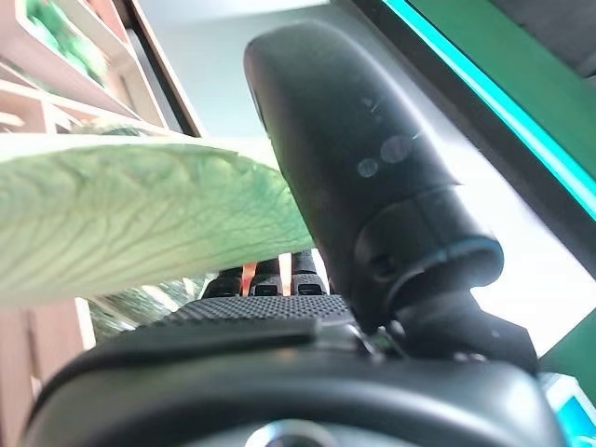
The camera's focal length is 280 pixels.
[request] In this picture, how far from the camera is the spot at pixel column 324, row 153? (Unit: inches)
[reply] Roughly 2.6 in.
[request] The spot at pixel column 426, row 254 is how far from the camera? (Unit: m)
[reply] It's about 0.054 m away.
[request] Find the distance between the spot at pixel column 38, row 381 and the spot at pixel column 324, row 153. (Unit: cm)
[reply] Around 35.4 cm, point to point.
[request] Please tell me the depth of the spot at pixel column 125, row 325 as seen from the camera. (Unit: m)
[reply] Looks like 0.288 m.
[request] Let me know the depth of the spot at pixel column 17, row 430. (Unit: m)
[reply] The depth is 0.250 m.
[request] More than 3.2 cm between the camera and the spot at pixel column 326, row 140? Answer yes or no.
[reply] yes
